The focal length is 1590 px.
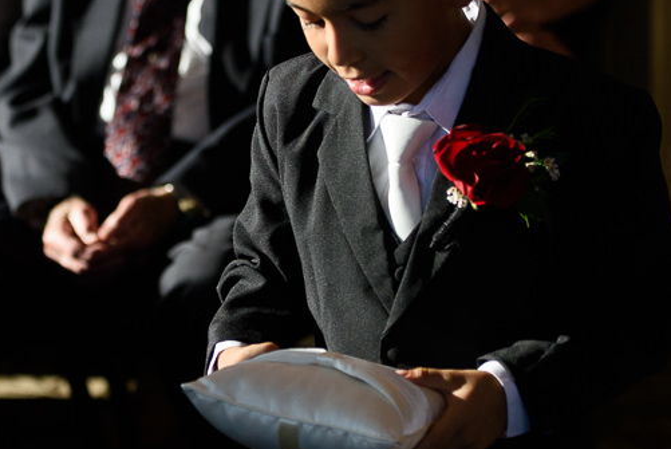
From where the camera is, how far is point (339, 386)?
4.51 ft

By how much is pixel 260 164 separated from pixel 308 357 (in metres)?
0.30

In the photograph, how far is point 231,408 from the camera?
1.42 metres

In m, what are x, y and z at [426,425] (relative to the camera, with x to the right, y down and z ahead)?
(0.08, 0.17, 1.38)

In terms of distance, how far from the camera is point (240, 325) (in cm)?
163

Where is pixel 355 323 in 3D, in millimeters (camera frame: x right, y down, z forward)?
(19, 96, 1558)

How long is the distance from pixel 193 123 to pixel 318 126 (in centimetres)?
132

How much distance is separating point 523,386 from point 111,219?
1369mm

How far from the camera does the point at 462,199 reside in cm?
147

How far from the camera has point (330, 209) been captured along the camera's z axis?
1.57 metres

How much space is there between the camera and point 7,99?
9.90 ft

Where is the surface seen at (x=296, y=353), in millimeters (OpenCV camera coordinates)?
(-35, 116, 1443)

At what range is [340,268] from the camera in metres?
1.56

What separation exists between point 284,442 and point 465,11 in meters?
0.47

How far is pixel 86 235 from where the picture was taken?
2.69m

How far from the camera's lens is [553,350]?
146cm
